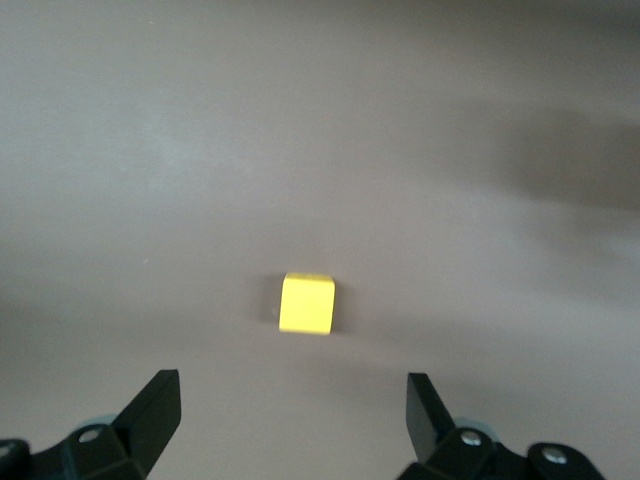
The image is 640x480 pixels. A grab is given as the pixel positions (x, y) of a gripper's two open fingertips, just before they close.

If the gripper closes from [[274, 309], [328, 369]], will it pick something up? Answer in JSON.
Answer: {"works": false, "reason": "slips"}

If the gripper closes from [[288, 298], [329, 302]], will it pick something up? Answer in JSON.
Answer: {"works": false, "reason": "too_narrow"}

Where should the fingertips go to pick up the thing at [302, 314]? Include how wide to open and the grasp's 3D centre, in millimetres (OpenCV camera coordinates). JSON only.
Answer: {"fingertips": [[275, 297], [343, 303]], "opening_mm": 71, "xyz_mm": [-14, 61, 402]}

